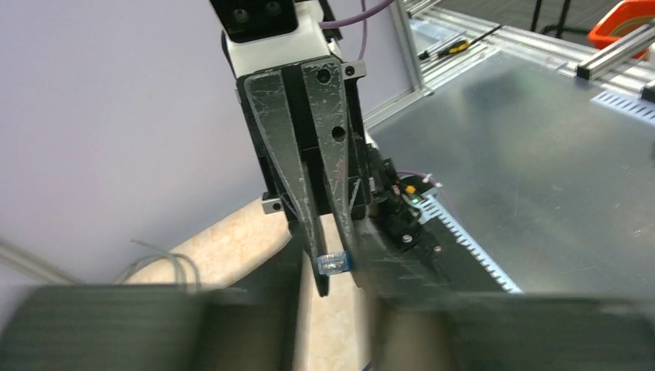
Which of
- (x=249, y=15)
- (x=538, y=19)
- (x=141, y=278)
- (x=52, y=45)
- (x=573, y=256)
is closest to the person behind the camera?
(x=249, y=15)

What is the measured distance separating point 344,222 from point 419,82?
29.66 inches

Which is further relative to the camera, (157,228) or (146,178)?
(157,228)

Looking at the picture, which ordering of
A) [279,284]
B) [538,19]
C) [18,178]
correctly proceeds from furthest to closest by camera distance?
1. [538,19]
2. [18,178]
3. [279,284]

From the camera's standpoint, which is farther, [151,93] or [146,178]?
[146,178]

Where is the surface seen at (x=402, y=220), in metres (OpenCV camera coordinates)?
(0.120, 0.060, 0.572)

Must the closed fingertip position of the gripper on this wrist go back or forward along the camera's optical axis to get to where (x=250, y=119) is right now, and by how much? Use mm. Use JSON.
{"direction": "forward", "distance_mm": 45}

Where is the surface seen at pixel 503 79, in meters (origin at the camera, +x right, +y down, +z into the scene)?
(0.383, -0.237, 0.745)

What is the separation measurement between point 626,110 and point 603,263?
0.307 meters

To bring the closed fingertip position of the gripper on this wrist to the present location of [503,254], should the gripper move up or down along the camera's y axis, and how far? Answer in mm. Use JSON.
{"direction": "down", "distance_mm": 81}

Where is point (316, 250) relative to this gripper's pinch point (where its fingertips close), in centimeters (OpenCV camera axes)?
(-0.8, 1.2, 1.3)

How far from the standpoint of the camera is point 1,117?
1.990 ft

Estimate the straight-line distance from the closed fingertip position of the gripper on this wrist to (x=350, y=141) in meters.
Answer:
0.060

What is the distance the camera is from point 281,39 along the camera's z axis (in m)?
0.186

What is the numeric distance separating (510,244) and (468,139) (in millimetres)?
251

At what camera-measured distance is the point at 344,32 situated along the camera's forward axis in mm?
717

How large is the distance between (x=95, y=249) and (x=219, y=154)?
39.7 cm

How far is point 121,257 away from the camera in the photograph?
2.803ft

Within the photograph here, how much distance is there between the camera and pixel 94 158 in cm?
69.9

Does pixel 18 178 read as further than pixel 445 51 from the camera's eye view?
No

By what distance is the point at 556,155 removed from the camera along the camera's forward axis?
556 mm

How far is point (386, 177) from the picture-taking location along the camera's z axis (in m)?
0.510

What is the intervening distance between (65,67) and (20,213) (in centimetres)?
35.6

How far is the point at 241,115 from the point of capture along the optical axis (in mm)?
749

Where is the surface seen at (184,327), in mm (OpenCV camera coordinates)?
(-14, 13, 31)

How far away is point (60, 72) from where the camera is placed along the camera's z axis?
0.596 m

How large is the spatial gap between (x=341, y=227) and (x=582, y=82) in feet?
2.336
